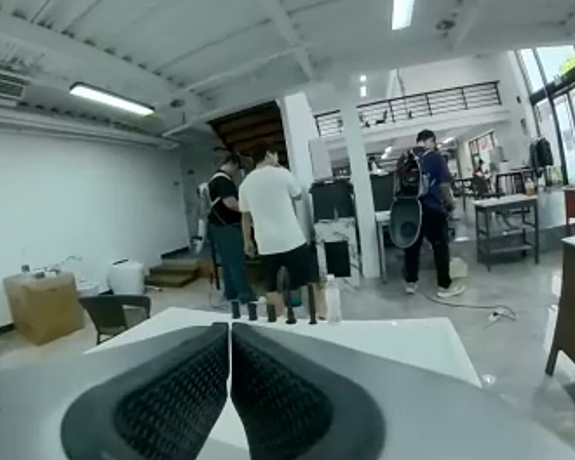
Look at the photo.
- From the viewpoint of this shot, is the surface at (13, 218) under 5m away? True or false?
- true
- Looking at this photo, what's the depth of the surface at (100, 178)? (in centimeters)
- approximately 328.3cm
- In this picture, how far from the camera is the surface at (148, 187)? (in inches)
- approximately 168.6in
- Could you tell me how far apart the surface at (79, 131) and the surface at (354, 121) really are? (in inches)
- approximately 142.7in
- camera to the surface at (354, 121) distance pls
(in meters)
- approximately 3.089m
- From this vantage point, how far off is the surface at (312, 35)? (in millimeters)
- approximately 2397mm
